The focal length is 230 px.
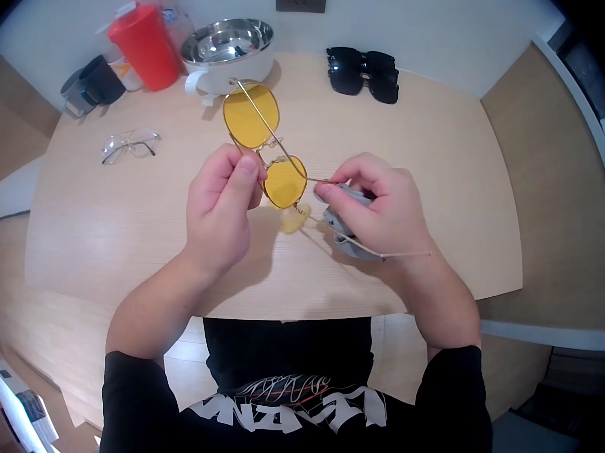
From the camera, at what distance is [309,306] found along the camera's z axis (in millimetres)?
293

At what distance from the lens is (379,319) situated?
113.5 cm

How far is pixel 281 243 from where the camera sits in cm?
31.0

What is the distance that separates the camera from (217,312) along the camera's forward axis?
11.09 inches

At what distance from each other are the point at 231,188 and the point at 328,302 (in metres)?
0.20

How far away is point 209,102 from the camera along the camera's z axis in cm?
33.3

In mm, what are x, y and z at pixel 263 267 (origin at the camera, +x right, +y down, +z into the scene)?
(-51, 54, 302)

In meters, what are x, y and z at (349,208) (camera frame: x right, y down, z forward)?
(0.042, -0.016, 0.207)

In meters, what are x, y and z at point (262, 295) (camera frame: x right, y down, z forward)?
(-0.052, 0.091, 0.293)

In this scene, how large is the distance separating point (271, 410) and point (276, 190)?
30.6cm

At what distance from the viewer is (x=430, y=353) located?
279 millimetres

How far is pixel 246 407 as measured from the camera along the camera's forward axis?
23.3cm

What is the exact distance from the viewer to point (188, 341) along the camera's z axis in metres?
0.94

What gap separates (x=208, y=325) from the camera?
50.4cm
